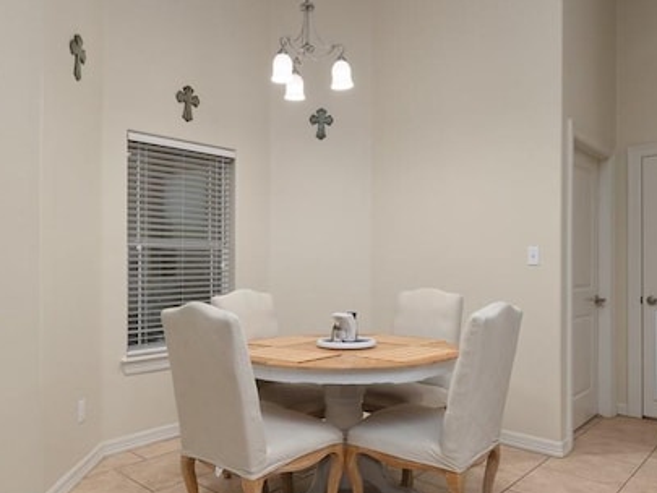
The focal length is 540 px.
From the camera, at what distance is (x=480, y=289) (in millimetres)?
3628

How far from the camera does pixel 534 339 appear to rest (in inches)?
133

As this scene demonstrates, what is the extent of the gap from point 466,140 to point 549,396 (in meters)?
1.76

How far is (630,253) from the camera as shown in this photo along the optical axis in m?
4.15

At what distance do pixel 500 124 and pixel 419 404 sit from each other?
1931 millimetres

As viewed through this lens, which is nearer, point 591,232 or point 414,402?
point 414,402

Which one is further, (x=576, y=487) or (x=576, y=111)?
(x=576, y=111)

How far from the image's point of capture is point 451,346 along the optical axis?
108 inches

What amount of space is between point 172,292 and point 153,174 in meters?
0.81

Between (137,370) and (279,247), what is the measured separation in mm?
1438

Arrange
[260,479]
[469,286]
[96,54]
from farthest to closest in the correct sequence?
1. [469,286]
2. [96,54]
3. [260,479]

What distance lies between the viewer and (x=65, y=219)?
2726mm

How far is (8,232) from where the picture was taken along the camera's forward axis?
2323 millimetres

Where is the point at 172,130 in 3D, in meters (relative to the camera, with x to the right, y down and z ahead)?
(-1.03, -0.77, 3.56)

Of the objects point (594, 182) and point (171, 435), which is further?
point (594, 182)

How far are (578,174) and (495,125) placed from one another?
2.55 feet

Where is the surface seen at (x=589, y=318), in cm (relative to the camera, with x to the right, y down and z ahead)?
(196, 55, 406)

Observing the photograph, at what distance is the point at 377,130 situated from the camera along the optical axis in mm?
4265

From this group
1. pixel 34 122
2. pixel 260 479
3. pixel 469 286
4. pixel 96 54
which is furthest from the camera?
pixel 469 286

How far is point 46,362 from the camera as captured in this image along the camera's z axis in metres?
2.48

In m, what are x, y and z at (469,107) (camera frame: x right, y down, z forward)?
(0.96, -0.95, 3.74)

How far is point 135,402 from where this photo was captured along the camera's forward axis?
333cm

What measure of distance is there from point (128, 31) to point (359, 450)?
281cm
